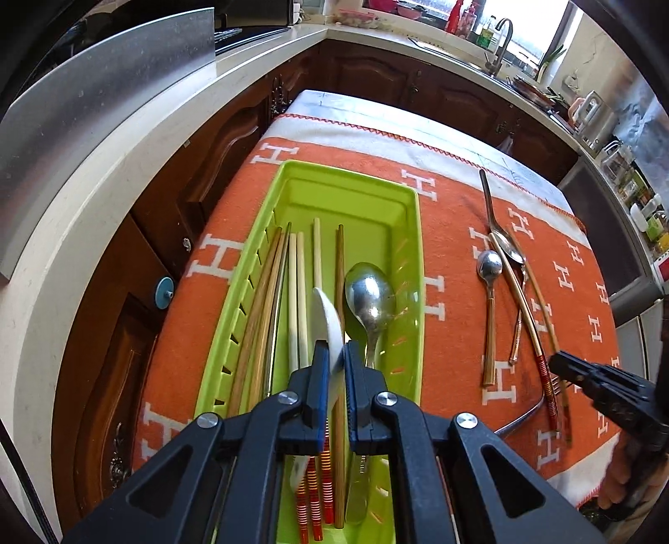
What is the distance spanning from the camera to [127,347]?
189 mm

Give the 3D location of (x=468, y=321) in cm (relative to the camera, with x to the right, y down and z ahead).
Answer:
(12.2, 3.3, 20.7)

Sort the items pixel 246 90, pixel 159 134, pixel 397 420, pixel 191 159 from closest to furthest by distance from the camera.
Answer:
pixel 397 420 → pixel 159 134 → pixel 191 159 → pixel 246 90

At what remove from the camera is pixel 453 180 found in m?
0.303

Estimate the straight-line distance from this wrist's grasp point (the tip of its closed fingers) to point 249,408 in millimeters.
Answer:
70

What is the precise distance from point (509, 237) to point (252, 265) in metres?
0.297

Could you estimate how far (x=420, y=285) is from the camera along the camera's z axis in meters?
0.160

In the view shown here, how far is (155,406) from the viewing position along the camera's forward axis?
0.446 ft

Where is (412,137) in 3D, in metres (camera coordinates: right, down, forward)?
(0.127, -0.234, 0.348)

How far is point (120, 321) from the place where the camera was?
17.4 centimetres

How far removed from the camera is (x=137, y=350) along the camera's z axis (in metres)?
0.205

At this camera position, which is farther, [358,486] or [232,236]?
[232,236]

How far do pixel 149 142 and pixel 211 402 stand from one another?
0.601 feet

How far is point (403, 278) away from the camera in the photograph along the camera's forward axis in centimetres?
18.6

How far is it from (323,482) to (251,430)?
10.6 centimetres

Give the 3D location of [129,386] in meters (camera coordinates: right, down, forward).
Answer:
(-0.207, 0.103, 0.186)

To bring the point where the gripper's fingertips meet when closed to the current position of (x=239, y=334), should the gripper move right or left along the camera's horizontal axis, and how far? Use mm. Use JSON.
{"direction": "left", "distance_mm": 60}

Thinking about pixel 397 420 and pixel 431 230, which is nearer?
pixel 397 420

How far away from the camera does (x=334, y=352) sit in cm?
12.0

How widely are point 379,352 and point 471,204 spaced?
238mm

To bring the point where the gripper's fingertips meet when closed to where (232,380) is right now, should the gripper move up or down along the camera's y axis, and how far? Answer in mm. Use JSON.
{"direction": "down", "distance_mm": 27}

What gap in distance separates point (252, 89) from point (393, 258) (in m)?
0.335

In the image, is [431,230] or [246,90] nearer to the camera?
[431,230]

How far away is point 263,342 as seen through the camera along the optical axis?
16.6 cm

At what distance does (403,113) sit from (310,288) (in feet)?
1.364

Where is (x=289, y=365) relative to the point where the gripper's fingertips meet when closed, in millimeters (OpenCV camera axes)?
(-29, 19, 33)

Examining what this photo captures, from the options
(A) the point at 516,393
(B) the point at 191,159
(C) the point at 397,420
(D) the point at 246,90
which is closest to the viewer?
(C) the point at 397,420
